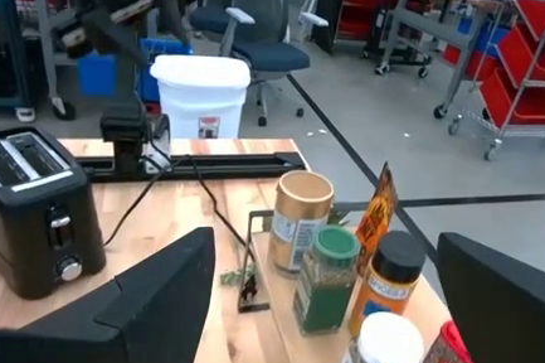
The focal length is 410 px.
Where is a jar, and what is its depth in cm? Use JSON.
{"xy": [329, 275], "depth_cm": 35.9}
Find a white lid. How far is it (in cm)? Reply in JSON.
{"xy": [390, 338], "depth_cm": 28.4}
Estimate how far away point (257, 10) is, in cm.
294.8
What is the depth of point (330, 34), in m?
4.716
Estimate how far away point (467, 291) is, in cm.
9.1
